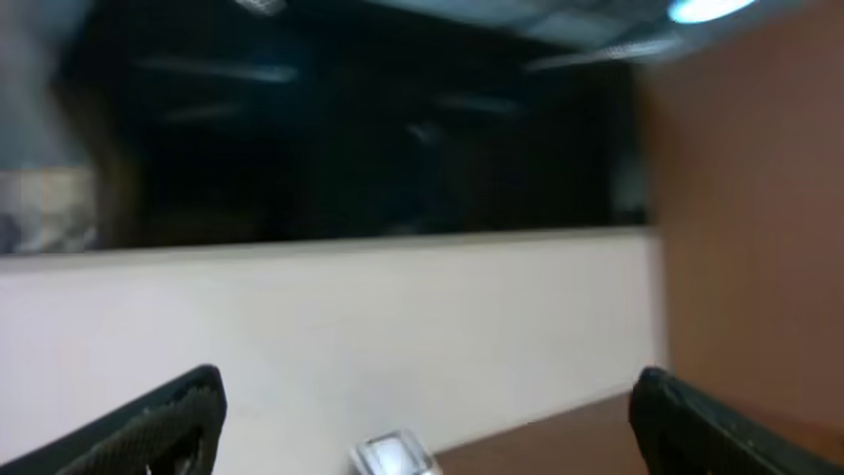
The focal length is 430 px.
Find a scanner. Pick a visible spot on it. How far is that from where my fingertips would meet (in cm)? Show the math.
Where the fingertips would meet: at (422, 390), depth ≈ 9.5 cm
Scanner: at (389, 454), depth ≈ 59.6 cm
Forward = object depth - fingertip depth = 59.6 - 9.5 = 50.1 cm
Right of the fingertips ≈ -5.1 cm
Down from the fingertips ≈ 26.8 cm
Total distance = √(forward² + right² + down²) = √(50.1² + (-5.1)² + 26.8²) = 57.0 cm
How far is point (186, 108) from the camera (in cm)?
56.0
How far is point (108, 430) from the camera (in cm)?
6.6
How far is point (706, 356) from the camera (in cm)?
95.7
